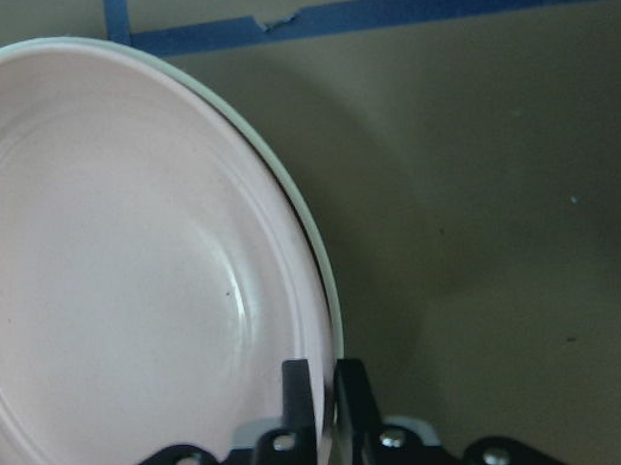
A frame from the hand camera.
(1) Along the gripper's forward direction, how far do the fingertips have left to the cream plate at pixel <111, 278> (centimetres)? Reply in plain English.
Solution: Looking down the gripper's axis, the fingertips are behind the cream plate at pixel <111, 278> by 5.5cm.
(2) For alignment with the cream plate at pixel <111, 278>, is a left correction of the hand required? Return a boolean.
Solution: True
